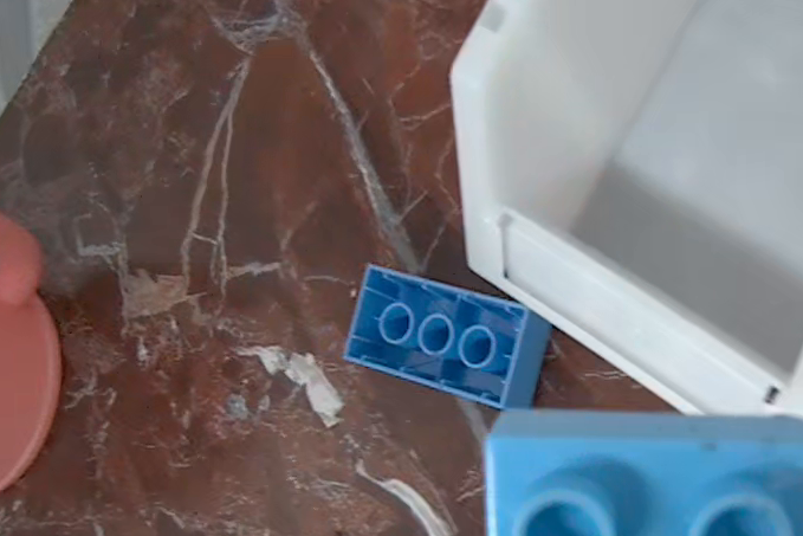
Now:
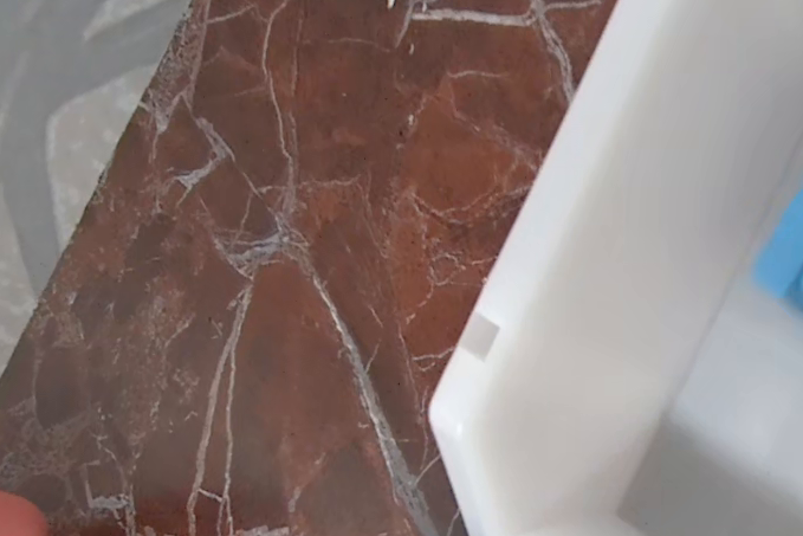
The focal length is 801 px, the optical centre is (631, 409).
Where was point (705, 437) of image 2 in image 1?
[641, 175]
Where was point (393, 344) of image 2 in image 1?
[383, 109]
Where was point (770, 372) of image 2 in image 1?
[695, 124]
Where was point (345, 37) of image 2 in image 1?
out of view
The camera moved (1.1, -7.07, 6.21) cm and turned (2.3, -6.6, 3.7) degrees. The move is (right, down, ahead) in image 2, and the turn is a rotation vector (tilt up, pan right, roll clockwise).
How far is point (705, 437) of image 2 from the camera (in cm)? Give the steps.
Match in image 1: (641, 175)
Lens distortion: small, but non-square pixels can throw off triangulation
Estimated depth ≈ 20.6 cm
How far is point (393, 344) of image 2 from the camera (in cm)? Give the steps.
Match in image 1: (383, 109)
Lens distortion: small, but non-square pixels can throw off triangulation
Estimated depth ≈ 25.8 cm
